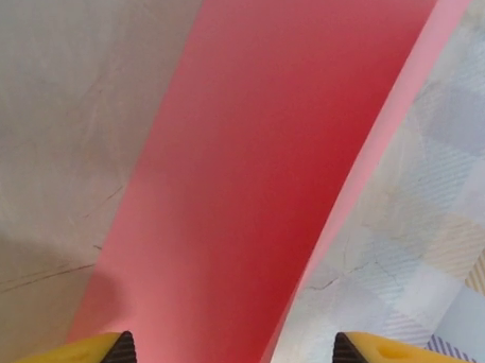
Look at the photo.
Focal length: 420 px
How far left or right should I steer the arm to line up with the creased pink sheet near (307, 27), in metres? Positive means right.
0.018

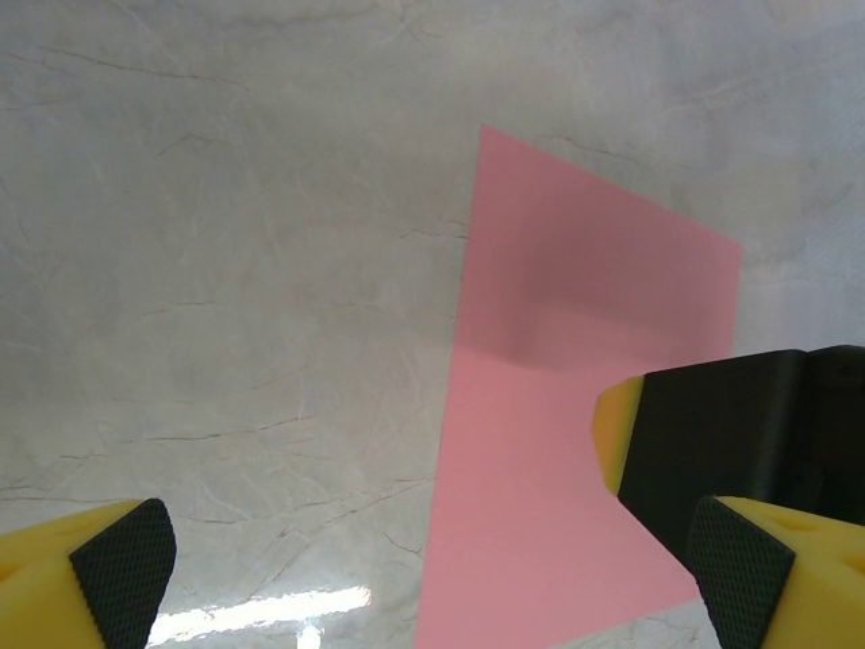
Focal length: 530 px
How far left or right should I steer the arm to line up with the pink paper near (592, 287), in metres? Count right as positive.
0.070

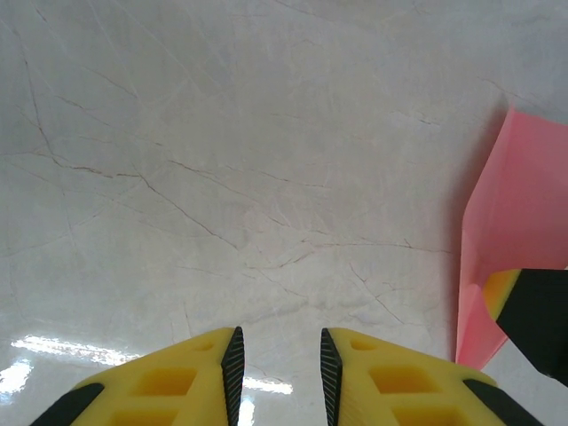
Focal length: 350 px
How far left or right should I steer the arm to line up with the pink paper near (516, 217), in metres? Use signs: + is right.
0.174

